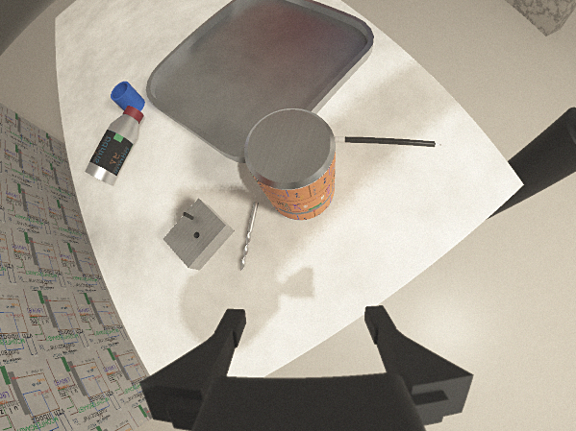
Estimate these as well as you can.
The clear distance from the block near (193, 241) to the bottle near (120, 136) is 13.0 cm.
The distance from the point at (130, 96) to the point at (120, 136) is 6.9 cm.
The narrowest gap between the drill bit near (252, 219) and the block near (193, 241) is 1.6 cm.
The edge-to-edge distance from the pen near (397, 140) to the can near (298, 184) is 3.2 cm.
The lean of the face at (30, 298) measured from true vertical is 0°.
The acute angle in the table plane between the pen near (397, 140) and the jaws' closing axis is 4°.
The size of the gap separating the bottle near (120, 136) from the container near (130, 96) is 0.6 cm.
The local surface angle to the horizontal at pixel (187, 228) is 0°.
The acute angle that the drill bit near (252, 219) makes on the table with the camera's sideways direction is 79°.
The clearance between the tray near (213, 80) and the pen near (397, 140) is 3.8 cm.
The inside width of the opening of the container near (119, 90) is 2.7 cm.
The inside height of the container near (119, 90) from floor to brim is 4.4 cm.
